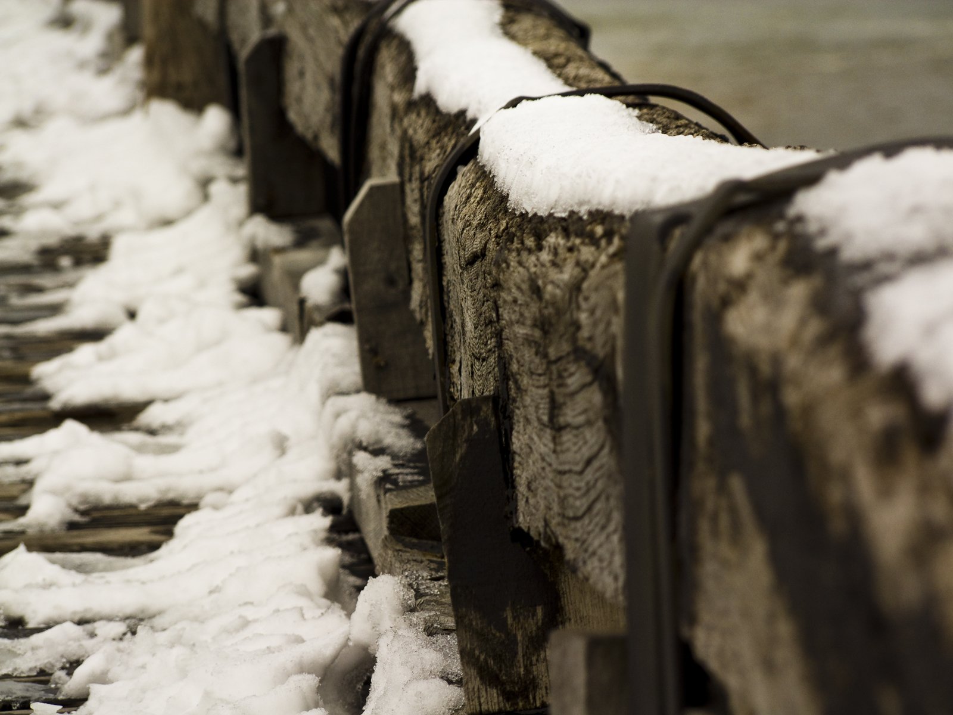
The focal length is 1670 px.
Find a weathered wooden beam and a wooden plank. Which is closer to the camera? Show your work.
Weathered wooden beam: at (402, 524), depth ≈ 186.4 cm
Wooden plank: at (384, 295), depth ≈ 214.3 cm
Compare the depths: 186.4 < 214.3
Answer: weathered wooden beam
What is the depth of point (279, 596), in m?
1.894
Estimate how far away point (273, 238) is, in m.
2.859
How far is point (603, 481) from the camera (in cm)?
132.8
